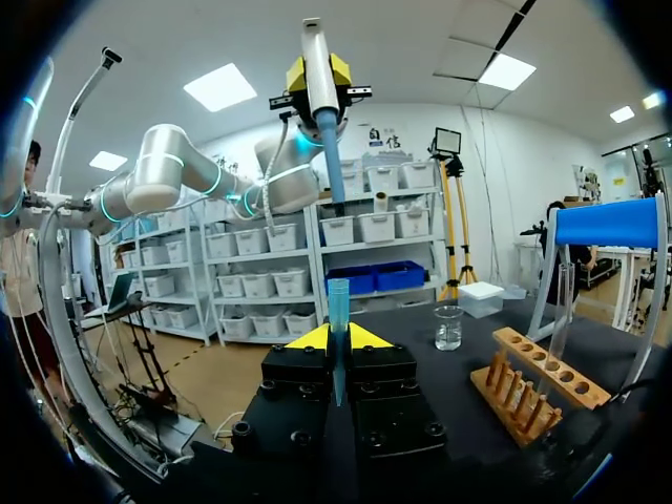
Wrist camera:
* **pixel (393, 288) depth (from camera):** 1.79 meters.
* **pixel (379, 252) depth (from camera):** 2.39 meters.
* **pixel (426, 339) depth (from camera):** 0.46 meters.
